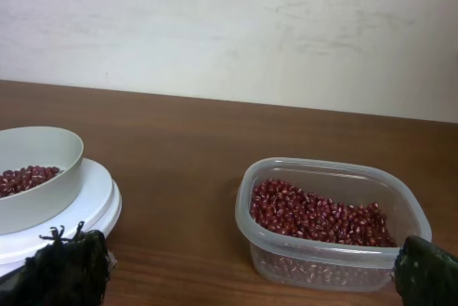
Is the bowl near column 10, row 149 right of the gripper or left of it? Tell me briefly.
Left for the bowl near column 10, row 149.

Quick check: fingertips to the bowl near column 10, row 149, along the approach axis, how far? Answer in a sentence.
The bowl near column 10, row 149 is 7.9 in ahead.

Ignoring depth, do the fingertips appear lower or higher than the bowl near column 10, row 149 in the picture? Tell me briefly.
The fingertips are lower in the picture.

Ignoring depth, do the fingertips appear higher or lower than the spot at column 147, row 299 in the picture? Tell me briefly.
In the picture, the fingertips appear higher than the spot at column 147, row 299.

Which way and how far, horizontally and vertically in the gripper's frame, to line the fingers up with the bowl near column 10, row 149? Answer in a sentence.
It's 10.0 in to the left and 2.6 in down.

